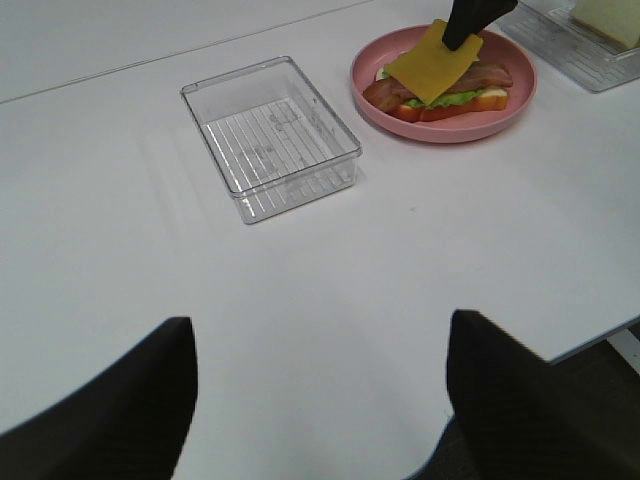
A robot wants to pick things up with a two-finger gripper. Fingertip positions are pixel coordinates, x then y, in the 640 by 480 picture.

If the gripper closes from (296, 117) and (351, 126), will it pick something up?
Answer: Yes

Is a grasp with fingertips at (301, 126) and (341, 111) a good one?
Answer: Yes

